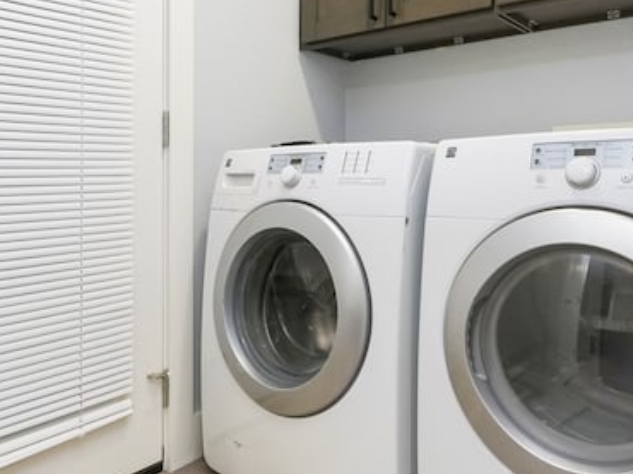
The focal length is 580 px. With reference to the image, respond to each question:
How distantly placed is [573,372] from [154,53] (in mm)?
1310

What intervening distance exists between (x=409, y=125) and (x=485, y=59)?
1.17 feet

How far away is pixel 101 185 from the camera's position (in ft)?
4.96

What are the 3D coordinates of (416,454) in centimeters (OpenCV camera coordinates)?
(22, 49, 140)

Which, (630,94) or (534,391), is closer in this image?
(534,391)

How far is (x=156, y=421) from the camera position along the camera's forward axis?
1742 millimetres

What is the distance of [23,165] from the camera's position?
1.35 m

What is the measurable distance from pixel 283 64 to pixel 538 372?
1302 millimetres

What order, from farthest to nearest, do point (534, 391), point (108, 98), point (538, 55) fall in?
point (538, 55) → point (108, 98) → point (534, 391)

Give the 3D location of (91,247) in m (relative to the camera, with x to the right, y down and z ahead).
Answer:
(-0.59, 0.02, 1.51)

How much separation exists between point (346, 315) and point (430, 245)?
0.25 metres

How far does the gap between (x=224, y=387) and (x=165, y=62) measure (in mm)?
937

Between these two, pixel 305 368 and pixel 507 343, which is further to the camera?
pixel 305 368

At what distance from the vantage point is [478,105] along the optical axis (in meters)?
2.00

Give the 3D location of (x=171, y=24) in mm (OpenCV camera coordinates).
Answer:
(-423, -621, 1619)

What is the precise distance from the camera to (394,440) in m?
1.35

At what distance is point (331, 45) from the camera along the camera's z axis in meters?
2.03

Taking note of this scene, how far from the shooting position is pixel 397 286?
52.0 inches

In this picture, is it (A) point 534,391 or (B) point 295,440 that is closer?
(A) point 534,391

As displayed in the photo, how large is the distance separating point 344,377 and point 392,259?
298 mm

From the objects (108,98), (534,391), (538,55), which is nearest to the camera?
(534,391)

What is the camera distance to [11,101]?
131cm

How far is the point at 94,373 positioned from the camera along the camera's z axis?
1559 millimetres
